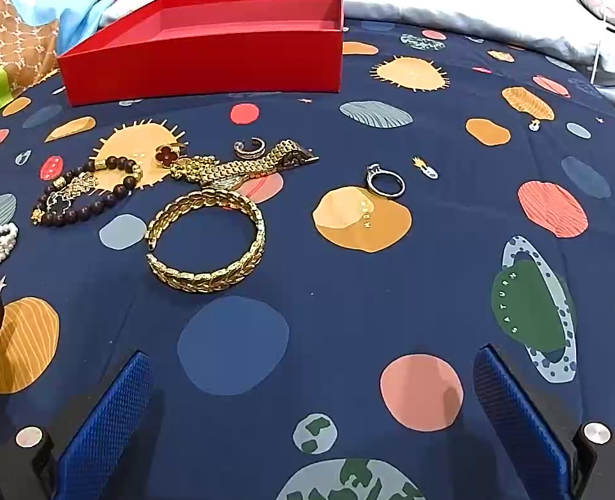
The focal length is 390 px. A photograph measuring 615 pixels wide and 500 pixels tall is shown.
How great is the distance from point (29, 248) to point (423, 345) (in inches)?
7.89

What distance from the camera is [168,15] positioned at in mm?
429

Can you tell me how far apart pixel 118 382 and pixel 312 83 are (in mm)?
250

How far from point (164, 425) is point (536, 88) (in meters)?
0.407

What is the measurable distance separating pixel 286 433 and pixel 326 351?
0.113 ft

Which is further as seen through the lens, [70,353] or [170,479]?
[70,353]

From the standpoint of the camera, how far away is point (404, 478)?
108 mm

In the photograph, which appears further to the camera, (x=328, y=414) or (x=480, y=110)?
(x=480, y=110)

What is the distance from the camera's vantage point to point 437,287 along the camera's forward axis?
160 mm

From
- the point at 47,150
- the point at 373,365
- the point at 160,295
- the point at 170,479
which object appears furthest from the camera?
the point at 47,150

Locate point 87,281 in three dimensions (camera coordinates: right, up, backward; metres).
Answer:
(-0.102, -0.015, -0.162)

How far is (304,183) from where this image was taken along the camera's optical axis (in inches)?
8.21

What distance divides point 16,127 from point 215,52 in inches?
8.14

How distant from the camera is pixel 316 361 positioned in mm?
138

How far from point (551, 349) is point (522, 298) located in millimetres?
27

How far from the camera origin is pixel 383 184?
20.6 cm

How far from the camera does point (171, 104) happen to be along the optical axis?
276 millimetres

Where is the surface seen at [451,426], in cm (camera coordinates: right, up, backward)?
(4.9, -6.0, -11.9)

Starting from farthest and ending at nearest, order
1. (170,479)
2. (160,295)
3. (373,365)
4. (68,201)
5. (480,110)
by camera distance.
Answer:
(480,110) → (68,201) → (160,295) → (373,365) → (170,479)

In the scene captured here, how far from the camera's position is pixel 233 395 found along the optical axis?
0.129 metres

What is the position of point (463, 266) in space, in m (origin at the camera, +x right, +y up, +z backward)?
(0.070, -0.007, -0.167)

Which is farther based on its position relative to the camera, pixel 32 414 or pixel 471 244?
pixel 471 244

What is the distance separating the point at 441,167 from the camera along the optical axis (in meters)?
0.218
